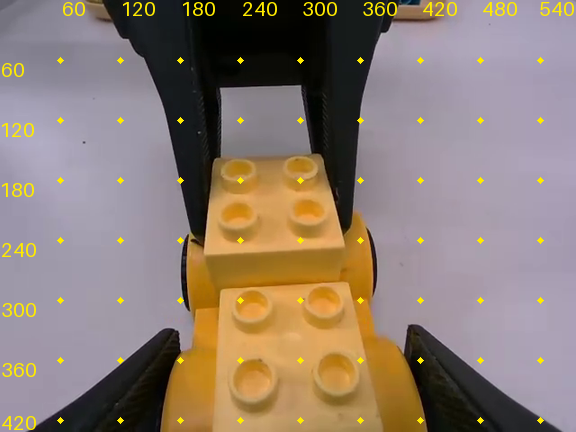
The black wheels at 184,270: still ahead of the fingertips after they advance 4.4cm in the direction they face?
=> No.
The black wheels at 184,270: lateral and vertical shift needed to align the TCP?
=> Left by 3.3cm and up by 1.2cm.
